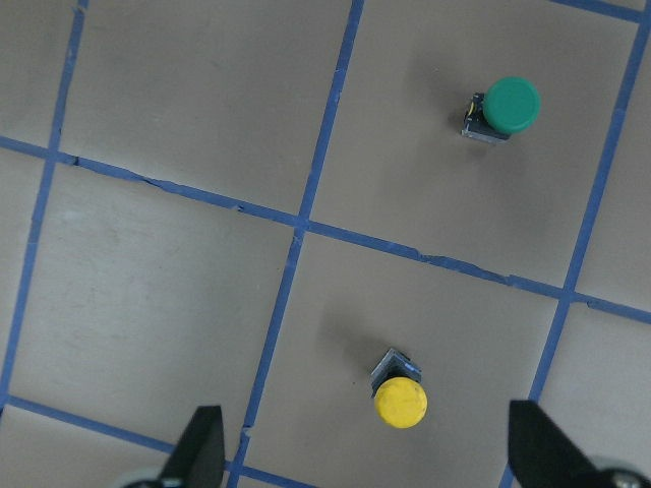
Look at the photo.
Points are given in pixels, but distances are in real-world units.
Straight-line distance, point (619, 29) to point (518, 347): 11.0 inches.
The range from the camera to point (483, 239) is 16.1 inches.
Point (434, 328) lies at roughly 16.4 inches from the camera.
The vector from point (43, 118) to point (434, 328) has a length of 15.9 inches.
